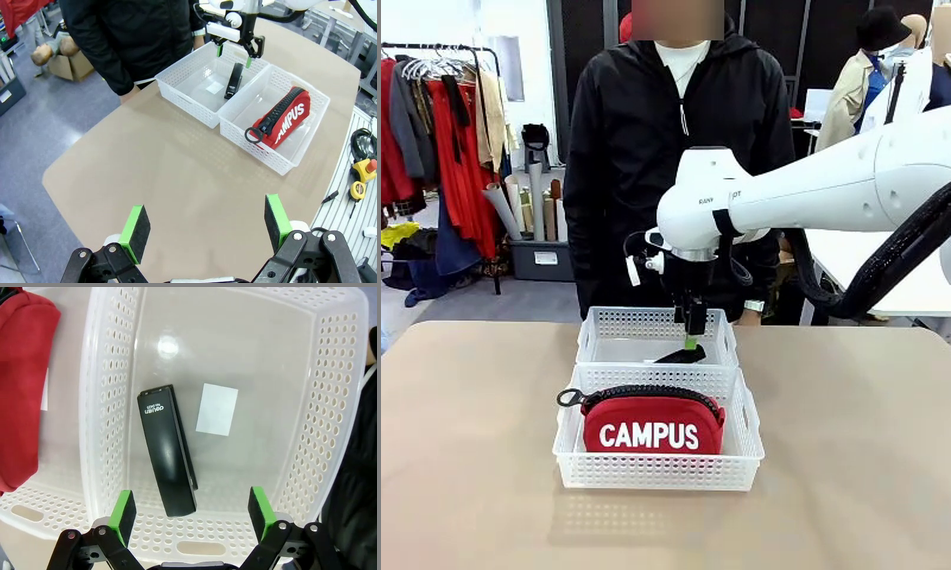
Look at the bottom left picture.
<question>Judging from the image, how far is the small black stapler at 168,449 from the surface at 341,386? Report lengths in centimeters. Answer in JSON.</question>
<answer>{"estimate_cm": 16.3}</answer>
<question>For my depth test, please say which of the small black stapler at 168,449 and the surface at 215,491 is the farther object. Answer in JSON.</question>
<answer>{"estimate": "surface at 215,491"}</answer>
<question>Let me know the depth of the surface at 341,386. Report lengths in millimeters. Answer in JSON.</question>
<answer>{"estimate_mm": 152}</answer>
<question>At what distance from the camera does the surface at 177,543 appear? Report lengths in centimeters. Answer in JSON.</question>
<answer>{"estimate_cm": 21.0}</answer>
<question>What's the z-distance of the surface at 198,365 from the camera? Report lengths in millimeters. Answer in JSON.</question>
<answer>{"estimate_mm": 202}</answer>
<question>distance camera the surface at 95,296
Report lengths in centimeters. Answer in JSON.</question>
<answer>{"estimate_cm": 11.3}</answer>
